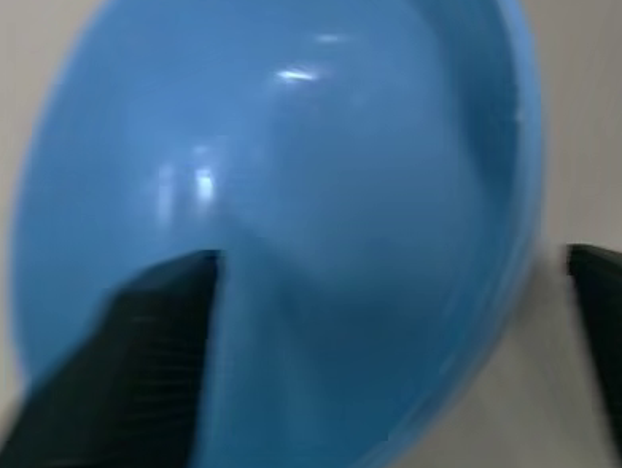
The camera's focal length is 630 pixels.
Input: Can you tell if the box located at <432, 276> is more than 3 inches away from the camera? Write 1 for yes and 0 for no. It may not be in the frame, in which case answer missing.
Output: missing
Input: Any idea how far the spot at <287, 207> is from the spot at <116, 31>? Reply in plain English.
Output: The straight-line distance between the spot at <287, 207> and the spot at <116, 31> is 2.8 inches.
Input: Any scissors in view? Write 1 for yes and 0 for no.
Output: 0
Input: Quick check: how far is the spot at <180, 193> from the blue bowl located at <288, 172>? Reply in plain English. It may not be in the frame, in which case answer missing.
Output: The straight-line distance between the spot at <180, 193> and the blue bowl located at <288, 172> is 1.3 inches.
